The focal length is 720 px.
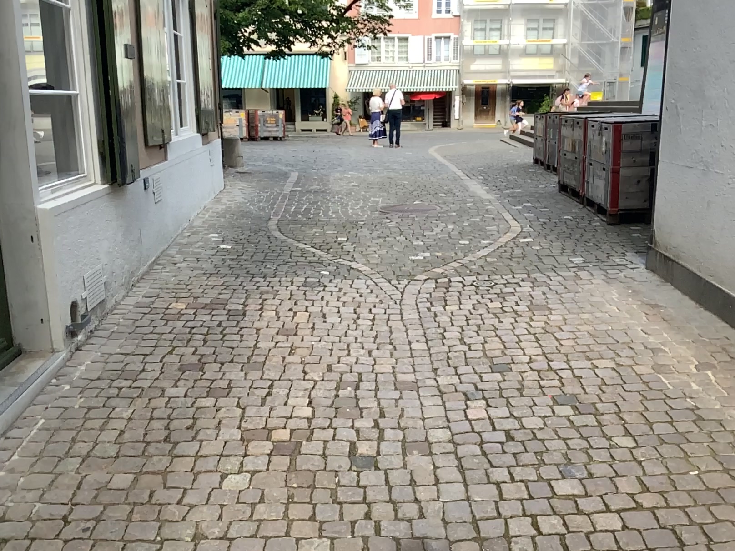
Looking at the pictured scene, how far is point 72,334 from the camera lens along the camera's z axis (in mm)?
3804

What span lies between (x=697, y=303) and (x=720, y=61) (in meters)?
1.40

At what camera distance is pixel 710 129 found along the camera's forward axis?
411cm

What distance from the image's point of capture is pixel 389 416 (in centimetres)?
310

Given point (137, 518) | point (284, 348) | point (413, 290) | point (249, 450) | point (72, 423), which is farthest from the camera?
point (413, 290)

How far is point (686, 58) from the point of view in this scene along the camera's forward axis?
4.42 metres

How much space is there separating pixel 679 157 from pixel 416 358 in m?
2.21

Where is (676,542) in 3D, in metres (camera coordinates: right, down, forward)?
(0.94, 0.81, 2.20)

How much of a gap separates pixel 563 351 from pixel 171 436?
1.98 m

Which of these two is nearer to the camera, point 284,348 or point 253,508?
point 253,508

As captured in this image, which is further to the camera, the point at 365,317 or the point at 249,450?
the point at 365,317

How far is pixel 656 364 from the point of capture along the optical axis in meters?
3.47

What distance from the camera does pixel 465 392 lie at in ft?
10.9

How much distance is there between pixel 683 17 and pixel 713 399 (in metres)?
2.61

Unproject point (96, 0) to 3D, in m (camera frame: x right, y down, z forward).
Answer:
(-1.56, -1.58, 4.17)

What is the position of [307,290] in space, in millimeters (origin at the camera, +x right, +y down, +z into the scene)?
(-394, 96, 4820)

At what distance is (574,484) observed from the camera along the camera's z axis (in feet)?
8.31

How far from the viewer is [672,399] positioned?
311cm

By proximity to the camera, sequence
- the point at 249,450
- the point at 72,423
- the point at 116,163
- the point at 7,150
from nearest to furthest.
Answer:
the point at 249,450
the point at 72,423
the point at 7,150
the point at 116,163

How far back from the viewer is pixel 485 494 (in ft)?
8.24

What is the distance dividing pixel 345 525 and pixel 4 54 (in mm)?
2565

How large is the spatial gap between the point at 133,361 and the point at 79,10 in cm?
202

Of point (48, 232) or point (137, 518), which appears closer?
point (137, 518)
